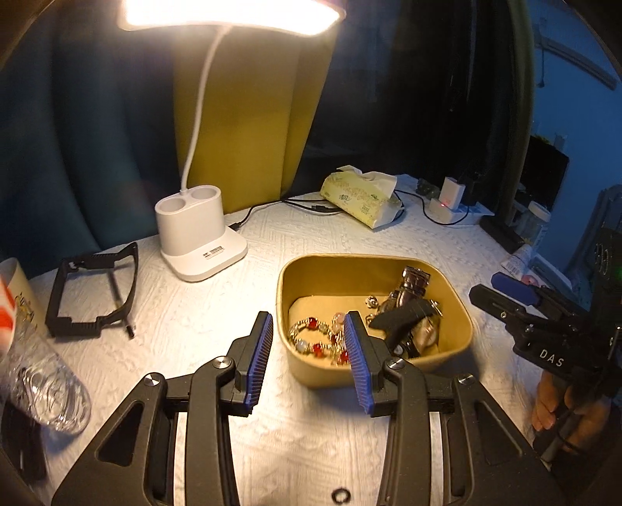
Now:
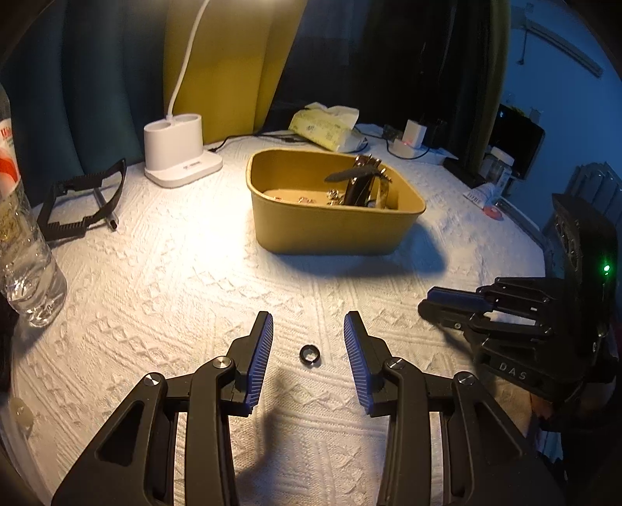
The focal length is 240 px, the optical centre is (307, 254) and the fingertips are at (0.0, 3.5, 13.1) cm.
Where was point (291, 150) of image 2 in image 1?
[327, 254]
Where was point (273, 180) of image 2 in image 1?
[306, 287]
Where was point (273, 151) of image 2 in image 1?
[306, 258]
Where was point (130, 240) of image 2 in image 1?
[150, 356]
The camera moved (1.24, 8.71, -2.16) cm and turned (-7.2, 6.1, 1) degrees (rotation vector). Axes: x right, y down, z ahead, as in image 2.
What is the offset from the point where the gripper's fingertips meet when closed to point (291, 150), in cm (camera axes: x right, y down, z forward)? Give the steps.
Same point in image 1: (327, 254)
Lens distortion: too large to triangulate
Estimated depth ≈ 24.5 cm
Right of the camera ≈ -1.8 cm
Down from the camera ≈ -11.4 cm
Offset = (right, down, depth) − fingertips = (-1.8, -11.4, 24.5) − (0.0, 3.5, 13.1) = (-1.8, -14.9, 11.4) cm
If I closed now, would that point be between the fingertips? no
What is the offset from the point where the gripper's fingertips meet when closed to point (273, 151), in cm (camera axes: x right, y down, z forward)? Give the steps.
Same point in image 1: (306, 258)
Lens distortion: too large to triangulate
Estimated depth ≈ 23.9 cm
Right of the camera ≈ -3.7 cm
Down from the camera ≈ -11.0 cm
Offset = (right, down, depth) − fingertips = (-3.7, -11.0, 23.9) − (0.0, 3.5, 13.1) = (-3.7, -14.5, 10.8) cm
If I closed now, would that point be between the fingertips? no
